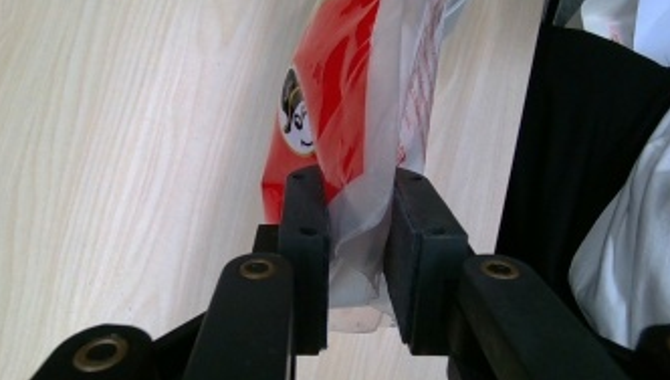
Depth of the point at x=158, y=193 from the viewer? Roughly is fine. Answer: about 33cm
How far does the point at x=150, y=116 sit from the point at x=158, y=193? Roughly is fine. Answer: about 6cm
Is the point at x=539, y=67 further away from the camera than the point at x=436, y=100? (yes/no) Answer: yes
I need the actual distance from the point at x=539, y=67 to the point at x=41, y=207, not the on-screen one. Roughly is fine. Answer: about 47cm
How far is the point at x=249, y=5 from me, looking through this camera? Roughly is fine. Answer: about 36cm
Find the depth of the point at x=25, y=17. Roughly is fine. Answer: about 36cm
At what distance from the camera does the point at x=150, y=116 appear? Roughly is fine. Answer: about 34cm
